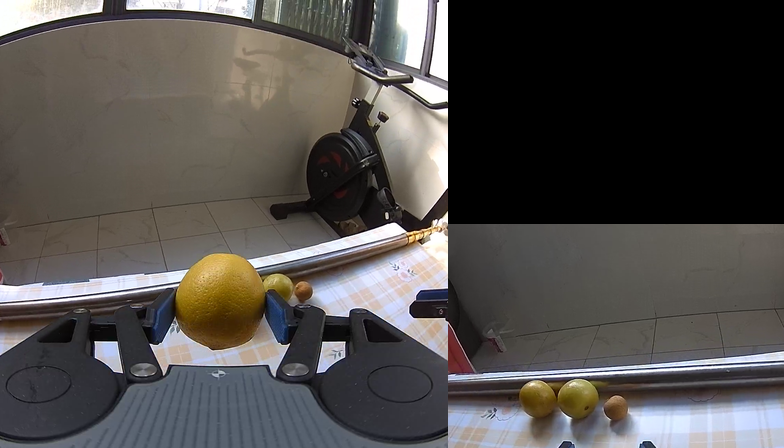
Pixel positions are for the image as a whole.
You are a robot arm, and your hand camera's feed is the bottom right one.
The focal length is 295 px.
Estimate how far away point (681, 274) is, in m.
1.228
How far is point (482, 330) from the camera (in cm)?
167.5
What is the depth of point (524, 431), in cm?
36.5
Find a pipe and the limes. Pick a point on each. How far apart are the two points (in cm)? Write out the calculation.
Pipe: at (685, 370), depth ≈ 33.3 cm
Limes: at (578, 398), depth ≈ 33.6 cm
Offset in the image plane ≈ 12.8 cm
Depth offset = 33.6 - 33.3 = 0.3 cm
Straight-line distance = √(offset in the image plane² + depth offset²) = √(12.8² + 0.3²) = 12.8 cm
